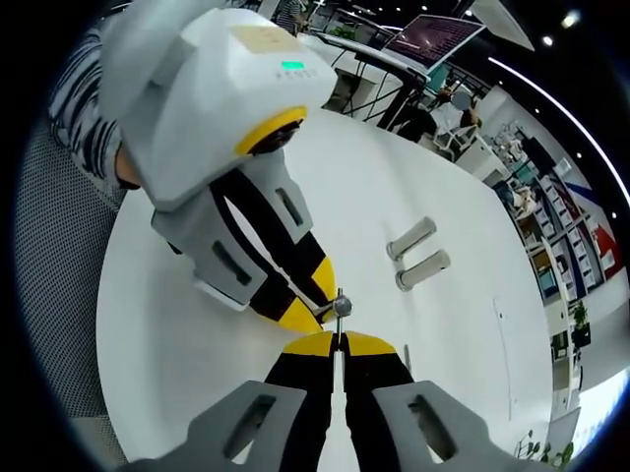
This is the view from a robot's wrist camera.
**Distance of the thin cotter pin at (x=340, y=313) from the lens? Roughly is fine.**
The thin cotter pin at (x=340, y=313) sits about 5 inches away.

**Give me the depth of the surface at (x=387, y=315). Roughly is fine.**
The surface at (x=387, y=315) sits about 8 inches away.

**Work out how far the surface at (x=494, y=226) is from the camera's viewpoint. Roughly is fine.**
Estimated at 20 inches.

